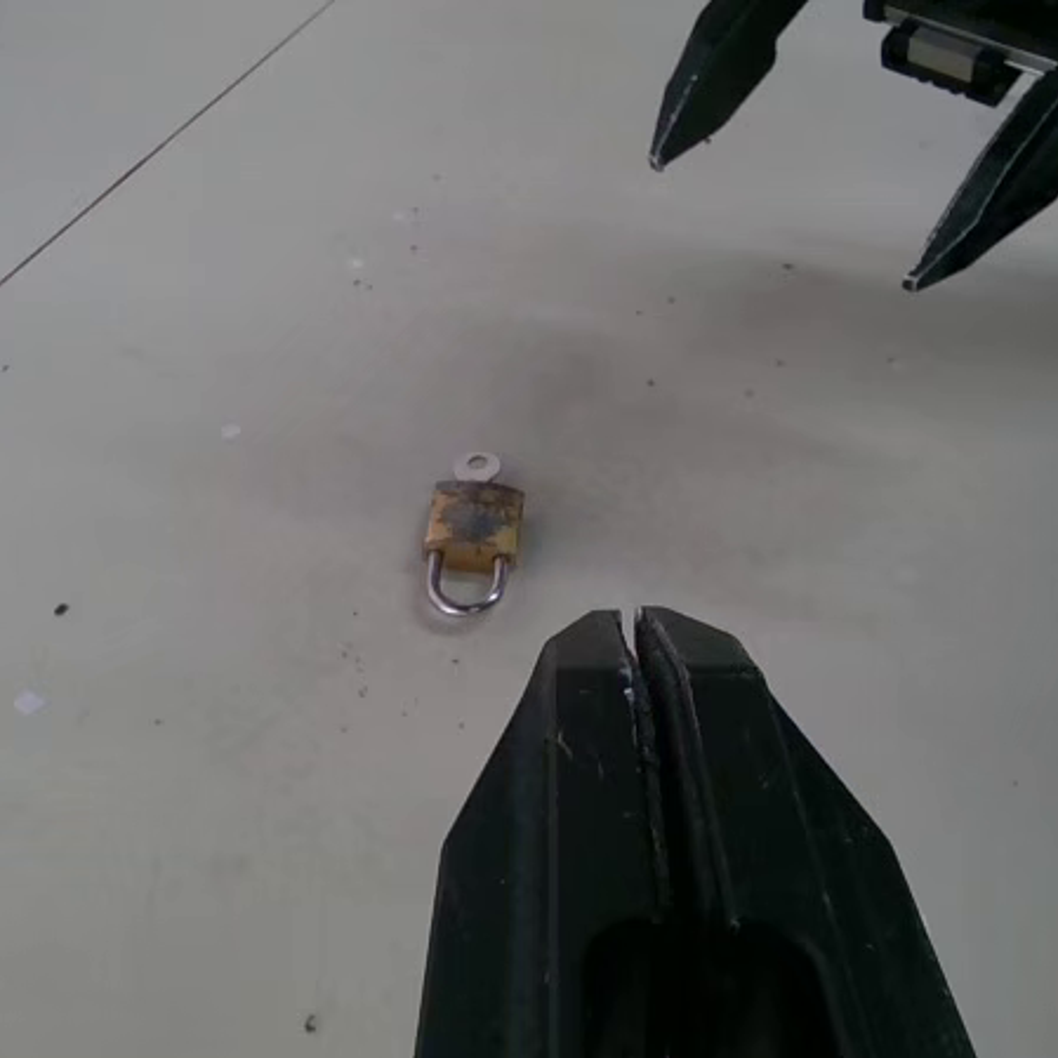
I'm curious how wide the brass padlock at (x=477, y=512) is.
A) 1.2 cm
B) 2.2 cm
B
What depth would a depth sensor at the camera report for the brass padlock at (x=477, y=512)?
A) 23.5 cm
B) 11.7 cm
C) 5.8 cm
A
